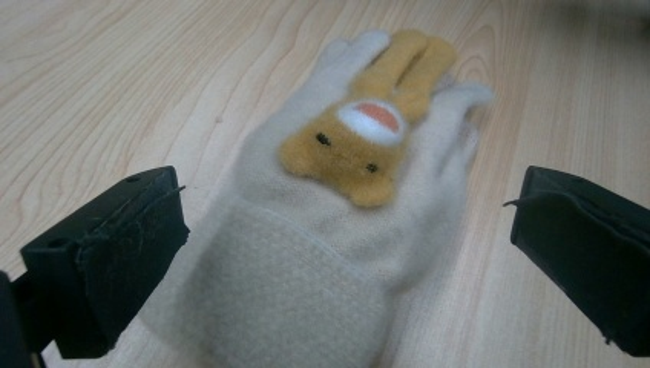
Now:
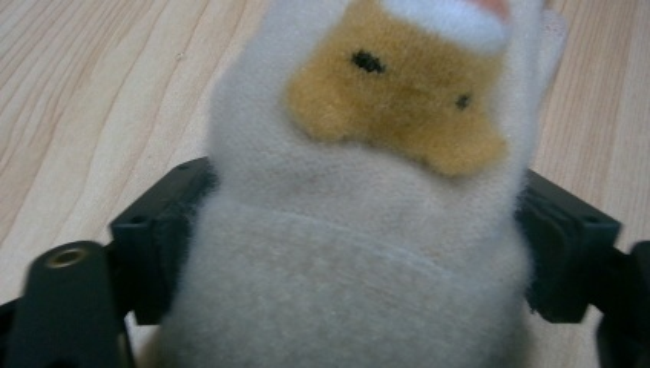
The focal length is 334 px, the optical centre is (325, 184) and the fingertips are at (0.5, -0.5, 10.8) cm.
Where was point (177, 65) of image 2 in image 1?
[215, 125]
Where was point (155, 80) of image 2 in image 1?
[200, 135]
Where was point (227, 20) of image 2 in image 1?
[251, 97]
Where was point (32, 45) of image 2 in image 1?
[112, 104]
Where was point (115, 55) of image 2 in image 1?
[171, 116]
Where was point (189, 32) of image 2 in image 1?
[224, 103]
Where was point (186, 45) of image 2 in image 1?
[222, 112]
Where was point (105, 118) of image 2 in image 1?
[164, 159]
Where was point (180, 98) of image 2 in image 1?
[218, 147]
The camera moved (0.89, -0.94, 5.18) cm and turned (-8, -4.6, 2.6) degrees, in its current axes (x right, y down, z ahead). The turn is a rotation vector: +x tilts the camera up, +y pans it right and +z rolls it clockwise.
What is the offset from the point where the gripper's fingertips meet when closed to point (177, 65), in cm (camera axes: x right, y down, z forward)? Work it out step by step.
Same point in image 1: (215, 125)
Lens distortion: small
With the camera's turn undone = (215, 125) rotated by (8, 4.6, -2.6) degrees = (237, 82)
Parallax in x = 237 − 177 = 60 px
Pixels from centre = 237 − 325 = -88 px
Depth = (focal length × move right − pixels from centre × move ahead) / parallax = (334 × 0.89 − (-88) × 5.18) / 60 = (297.26 − (-455.84)) / 60 = 753.1 / 60 = 12.6 cm
Right of the camera = (x − centre x) × depth / focal length = (177 − 325) × 12.6 / 334 = -5.6 cm
Down from the camera = (y − centre y) × depth / focal length = (65 − 184) × 12.6 / 334 = -4.5 cm
Offset = (right, down, depth) − fingertips = (-5.6, -4.5, 12.6) − (0.5, -0.5, 10.8) = (-6.1, -4.0, 1.8) cm
Between the fingers? no
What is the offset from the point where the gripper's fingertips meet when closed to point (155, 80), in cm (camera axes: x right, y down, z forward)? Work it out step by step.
Same point in image 1: (200, 135)
Lens distortion: small
With the camera's turn undone = (200, 135) rotated by (8, 4.6, -2.6) degrees = (223, 93)
Parallax in x = 223 − 155 = 68 px
Pixels from centre = 223 − 325 = -102 px
Depth = (focal length × move right − pixels from centre × move ahead) / parallax = (334 × 0.89 − (-102) × 5.18) / 68 = (297.26 − (-528.36)) / 68 = 825.62 / 68 = 12.1 cm
Right of the camera = (x − centre x) × depth / focal length = (155 − 325) × 12.1 / 334 = -6.2 cm
Down from the camera = (y − centre y) × depth / focal length = (80 − 184) × 12.1 / 334 = -3.8 cm
Offset = (right, down, depth) − fingertips = (-6.2, -3.8, 12.1) − (0.5, -0.5, 10.8) = (-6.7, -3.3, 1.3) cm
Between the fingers? no
